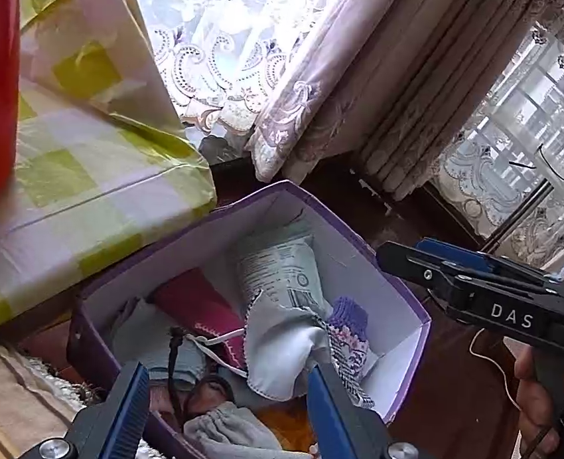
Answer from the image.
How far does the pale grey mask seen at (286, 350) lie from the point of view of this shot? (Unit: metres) About 0.354 m
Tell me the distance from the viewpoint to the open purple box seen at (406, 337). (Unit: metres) About 0.468 m
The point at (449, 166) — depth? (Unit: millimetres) About 1882 mm
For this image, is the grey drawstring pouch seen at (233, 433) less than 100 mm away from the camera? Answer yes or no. No
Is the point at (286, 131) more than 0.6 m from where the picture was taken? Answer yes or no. Yes
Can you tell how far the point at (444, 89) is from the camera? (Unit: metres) About 1.502 m
